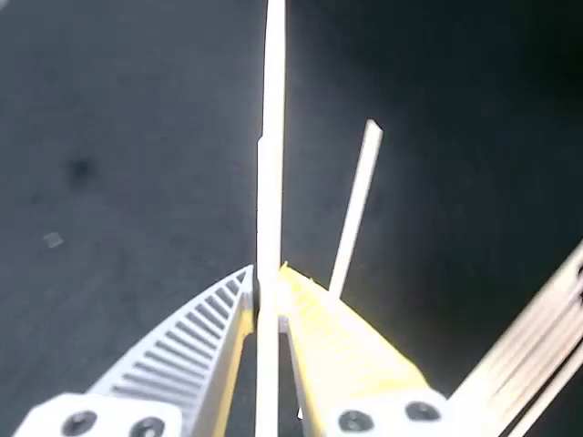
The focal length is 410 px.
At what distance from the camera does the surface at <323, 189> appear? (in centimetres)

roughly 28cm

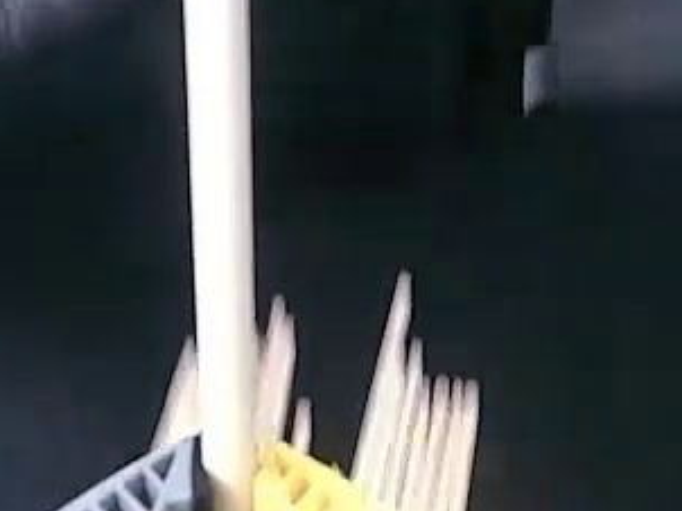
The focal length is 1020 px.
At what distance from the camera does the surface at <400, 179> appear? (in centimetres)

roughly 48cm

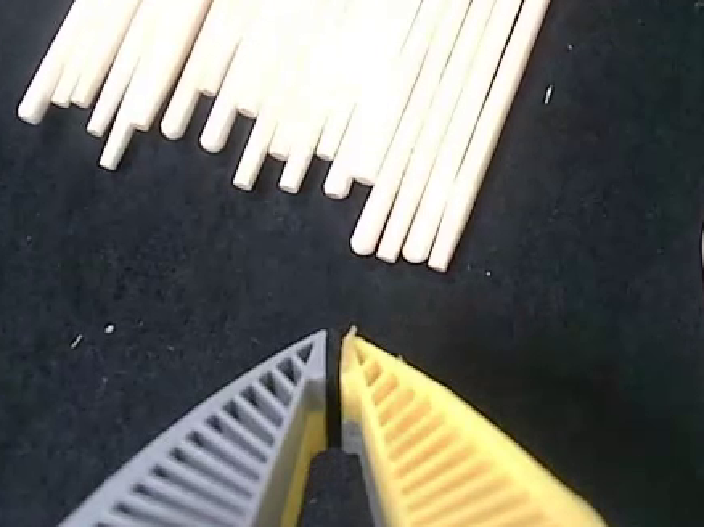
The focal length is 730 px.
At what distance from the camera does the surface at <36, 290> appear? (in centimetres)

roughly 17cm

